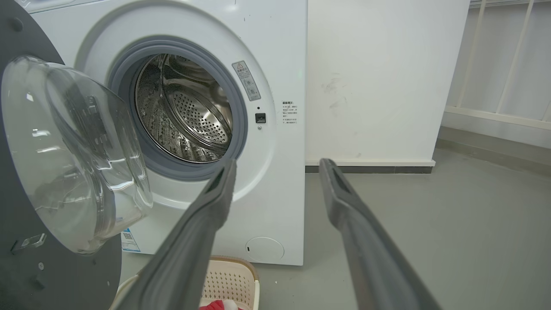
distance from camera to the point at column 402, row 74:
36 inches
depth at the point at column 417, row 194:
37 inches
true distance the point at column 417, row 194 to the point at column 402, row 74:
21 inches
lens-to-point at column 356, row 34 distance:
34 inches
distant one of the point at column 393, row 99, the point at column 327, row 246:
the point at column 393, row 99
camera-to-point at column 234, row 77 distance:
17 inches
